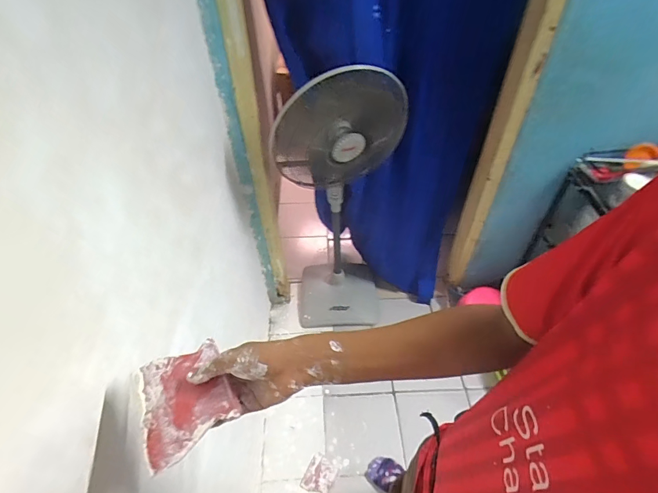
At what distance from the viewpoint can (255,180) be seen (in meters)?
1.438

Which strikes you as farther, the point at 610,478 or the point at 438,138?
the point at 438,138

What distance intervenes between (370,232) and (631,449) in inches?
63.92

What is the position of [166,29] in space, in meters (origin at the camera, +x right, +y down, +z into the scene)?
(-0.467, -0.624, 1.109)

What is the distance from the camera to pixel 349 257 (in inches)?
84.82

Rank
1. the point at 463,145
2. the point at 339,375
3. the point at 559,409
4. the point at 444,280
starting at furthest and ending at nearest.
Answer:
the point at 444,280
the point at 463,145
the point at 339,375
the point at 559,409

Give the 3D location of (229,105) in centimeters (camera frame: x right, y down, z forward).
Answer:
(-30.0, -42.5, 116.3)

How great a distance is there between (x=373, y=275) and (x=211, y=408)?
1.639 m

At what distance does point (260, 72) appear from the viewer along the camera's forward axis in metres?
2.364

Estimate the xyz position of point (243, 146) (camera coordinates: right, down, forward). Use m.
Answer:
(-0.285, -0.333, 1.285)

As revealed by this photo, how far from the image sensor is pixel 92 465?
44.8 centimetres

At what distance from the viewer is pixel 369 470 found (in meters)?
1.421

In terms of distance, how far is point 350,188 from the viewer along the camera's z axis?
5.040ft

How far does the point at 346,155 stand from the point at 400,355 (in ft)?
2.788

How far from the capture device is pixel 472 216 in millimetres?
1723

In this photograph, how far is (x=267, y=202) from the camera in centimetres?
155.6

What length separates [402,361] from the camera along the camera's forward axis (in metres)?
0.436

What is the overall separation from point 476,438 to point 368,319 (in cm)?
144.0

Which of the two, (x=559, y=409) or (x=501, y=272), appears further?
(x=501, y=272)

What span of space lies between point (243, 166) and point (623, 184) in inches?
50.23

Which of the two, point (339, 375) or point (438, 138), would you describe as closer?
point (339, 375)

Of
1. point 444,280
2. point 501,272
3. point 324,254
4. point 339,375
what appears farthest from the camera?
point 324,254

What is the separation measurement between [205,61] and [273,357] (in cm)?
96.6
